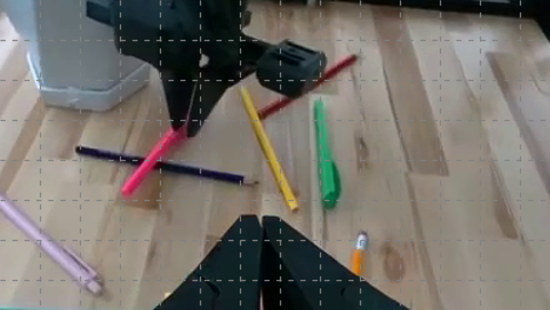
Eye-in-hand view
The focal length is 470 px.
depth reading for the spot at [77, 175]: 0.404 meters
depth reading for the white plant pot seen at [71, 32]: 0.396 meters
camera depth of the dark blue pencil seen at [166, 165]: 0.422 meters
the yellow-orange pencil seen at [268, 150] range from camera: 0.448 meters
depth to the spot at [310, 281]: 0.073 meters
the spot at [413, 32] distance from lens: 0.629 meters
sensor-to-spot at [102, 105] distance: 0.458 meters
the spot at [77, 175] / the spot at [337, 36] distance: 0.365 meters
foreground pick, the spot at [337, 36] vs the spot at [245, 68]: The spot at [245, 68]
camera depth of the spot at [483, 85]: 0.565 meters
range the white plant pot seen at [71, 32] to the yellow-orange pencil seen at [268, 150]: 0.209 meters
